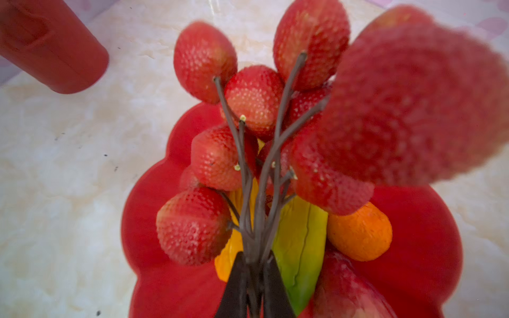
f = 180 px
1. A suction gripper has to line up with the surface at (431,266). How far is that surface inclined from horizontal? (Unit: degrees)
43°
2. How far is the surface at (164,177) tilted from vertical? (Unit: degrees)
44°
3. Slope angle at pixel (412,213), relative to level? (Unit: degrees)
44°
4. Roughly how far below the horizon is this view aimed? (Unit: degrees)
70°
